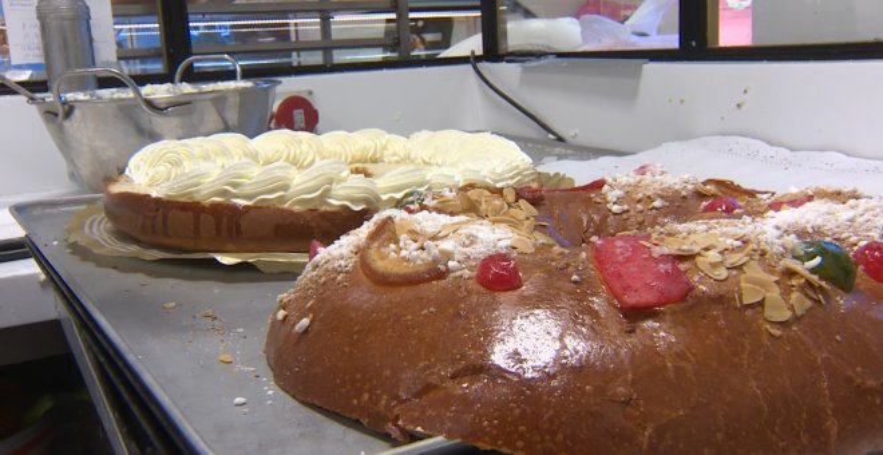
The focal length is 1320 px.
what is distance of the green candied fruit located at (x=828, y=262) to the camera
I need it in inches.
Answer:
22.6
